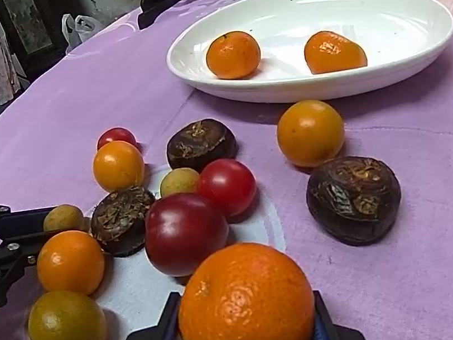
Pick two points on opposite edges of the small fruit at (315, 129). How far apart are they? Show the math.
Physical size ≈ 3.7 cm
Edge pixels: (280, 148), (340, 116)
Size in pixels = √((340 − 280)² + (148 − 116)²) = 68 px
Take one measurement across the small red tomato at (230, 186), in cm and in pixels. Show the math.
Physical size ≈ 3.1 cm
Edge pixels: (205, 166), (251, 204)
Size in pixels = √((251 − 205)² + (204 − 166)²) = 60 px
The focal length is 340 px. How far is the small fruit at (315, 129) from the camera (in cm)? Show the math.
Distance from the camera = focal length × physical size ÷ size in pixels = 340 × 3.7 ÷ 68 = 18.5 cm
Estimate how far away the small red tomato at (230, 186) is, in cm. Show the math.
Distance from the camera = focal length × physical size ÷ size in pixels = 340 × 3.1 ÷ 60 = 17.6 cm
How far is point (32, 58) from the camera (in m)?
1.473
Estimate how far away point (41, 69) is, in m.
1.508
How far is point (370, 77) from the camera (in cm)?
18.0
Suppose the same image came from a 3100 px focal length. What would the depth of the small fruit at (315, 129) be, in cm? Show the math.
Distance from the camera = focal length × physical size ÷ size in pixels = 3100 × 3.7 ÷ 68 = 168.7 cm
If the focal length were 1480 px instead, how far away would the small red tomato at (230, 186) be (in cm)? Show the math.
Distance from the camera = focal length × physical size ÷ size in pixels = 1480 × 3.1 ÷ 60 = 76.5 cm
